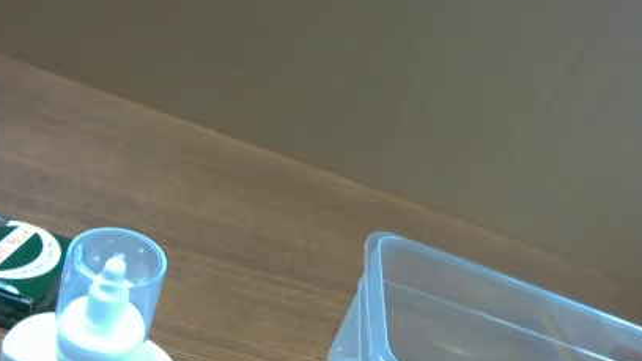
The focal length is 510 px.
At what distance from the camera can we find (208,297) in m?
0.360

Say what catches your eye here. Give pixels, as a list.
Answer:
- clear cap [142,265]

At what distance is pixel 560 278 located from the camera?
0.618m

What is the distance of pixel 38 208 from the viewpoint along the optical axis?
376 mm

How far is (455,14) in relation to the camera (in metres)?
0.542

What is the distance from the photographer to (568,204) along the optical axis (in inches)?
25.29

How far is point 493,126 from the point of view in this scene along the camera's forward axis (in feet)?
1.962

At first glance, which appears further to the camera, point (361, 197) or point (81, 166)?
point (361, 197)

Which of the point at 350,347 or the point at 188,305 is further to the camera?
the point at 188,305

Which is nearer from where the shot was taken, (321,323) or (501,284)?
(501,284)

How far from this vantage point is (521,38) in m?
0.552

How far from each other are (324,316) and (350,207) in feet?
0.649

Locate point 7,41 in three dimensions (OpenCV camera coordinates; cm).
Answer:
(-33.6, -14.7, 56.3)

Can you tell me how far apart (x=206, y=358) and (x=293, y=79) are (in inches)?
13.72

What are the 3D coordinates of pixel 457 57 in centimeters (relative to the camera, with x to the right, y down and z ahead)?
(14.8, -13.2, 56.3)

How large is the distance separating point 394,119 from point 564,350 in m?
0.321

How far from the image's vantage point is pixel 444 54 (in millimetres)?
561

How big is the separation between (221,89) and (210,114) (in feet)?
0.110
